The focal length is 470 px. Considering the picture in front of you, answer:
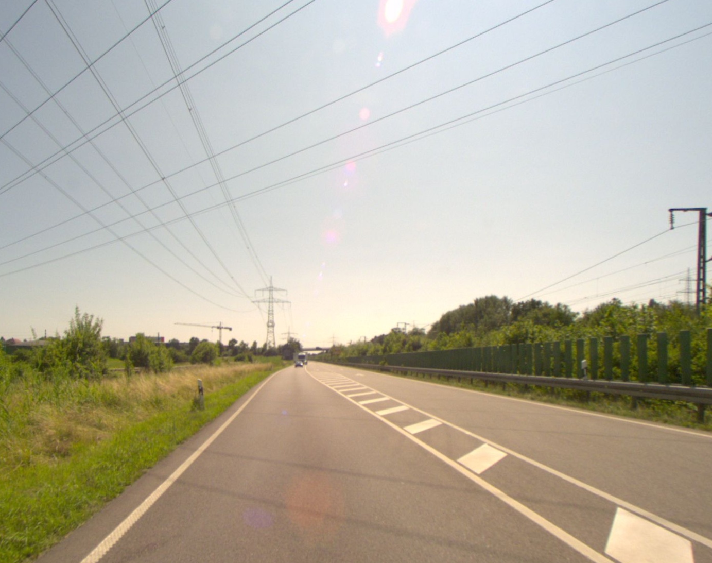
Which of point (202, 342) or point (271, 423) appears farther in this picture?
point (202, 342)

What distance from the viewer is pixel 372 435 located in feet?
30.9

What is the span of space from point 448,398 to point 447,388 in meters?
5.77

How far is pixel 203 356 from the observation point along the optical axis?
6630 centimetres

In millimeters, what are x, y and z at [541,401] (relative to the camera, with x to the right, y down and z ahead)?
(5861, 3929, 15596)

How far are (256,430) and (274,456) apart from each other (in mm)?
2811

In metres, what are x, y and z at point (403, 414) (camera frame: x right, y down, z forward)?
(1.25, 3.70, 12.84)

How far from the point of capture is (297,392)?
2206 cm

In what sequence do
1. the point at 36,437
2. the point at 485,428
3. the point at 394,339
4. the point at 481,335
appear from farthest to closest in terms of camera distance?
the point at 394,339
the point at 481,335
the point at 485,428
the point at 36,437

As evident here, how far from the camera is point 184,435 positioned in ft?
30.3

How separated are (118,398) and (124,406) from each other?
586 millimetres

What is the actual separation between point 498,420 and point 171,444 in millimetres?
7757

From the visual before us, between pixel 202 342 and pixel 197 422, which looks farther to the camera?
pixel 202 342

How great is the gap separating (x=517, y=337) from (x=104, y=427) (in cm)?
2106

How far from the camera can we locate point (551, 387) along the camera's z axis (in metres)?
15.8

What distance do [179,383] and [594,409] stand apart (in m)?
16.8

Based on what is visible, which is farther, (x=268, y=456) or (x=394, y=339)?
(x=394, y=339)

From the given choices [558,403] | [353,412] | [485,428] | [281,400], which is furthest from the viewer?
[281,400]

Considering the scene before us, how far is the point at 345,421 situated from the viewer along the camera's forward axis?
1164cm

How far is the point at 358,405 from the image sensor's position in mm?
15539

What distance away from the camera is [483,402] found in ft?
52.3

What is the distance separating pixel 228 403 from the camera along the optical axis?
51.9 feet

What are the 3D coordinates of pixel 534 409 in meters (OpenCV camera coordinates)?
(4.96, 3.69, 13.69)
